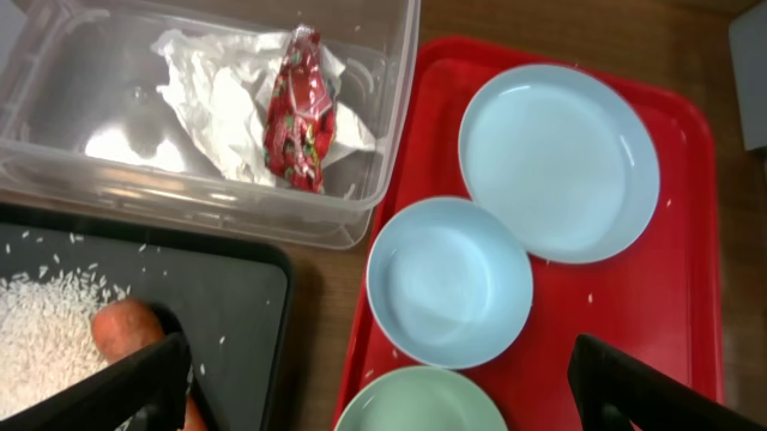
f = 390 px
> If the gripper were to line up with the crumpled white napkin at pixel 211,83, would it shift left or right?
left
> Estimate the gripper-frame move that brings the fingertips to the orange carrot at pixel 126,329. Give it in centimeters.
16.8 centimeters left, then 10.5 centimeters down, then 12.2 centimeters forward
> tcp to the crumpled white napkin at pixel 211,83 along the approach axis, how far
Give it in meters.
approx. 0.238 meters
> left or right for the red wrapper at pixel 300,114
left
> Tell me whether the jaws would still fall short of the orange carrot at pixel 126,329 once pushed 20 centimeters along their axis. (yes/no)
no
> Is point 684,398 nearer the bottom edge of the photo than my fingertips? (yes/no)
yes
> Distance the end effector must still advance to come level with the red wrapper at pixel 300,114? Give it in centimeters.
approx. 24.4 centimeters
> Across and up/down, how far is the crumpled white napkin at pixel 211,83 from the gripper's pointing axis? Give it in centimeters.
13.1 centimeters left, then 3.4 centimeters up
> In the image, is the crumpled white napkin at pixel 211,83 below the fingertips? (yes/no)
no
